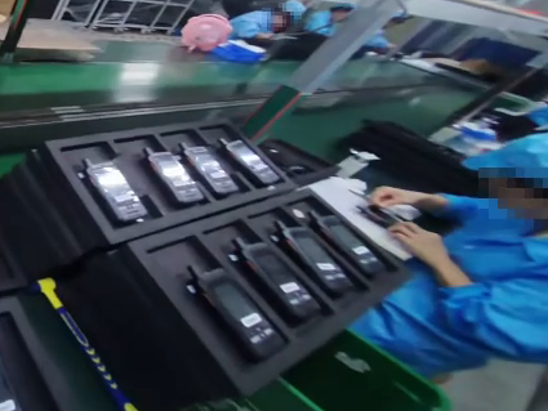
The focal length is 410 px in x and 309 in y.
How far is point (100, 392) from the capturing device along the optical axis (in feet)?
2.17

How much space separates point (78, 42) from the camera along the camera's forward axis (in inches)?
61.13

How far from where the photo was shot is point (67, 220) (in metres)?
0.61

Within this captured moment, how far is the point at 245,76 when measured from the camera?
319.5cm

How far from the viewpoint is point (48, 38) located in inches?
56.91

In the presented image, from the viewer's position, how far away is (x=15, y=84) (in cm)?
148.2
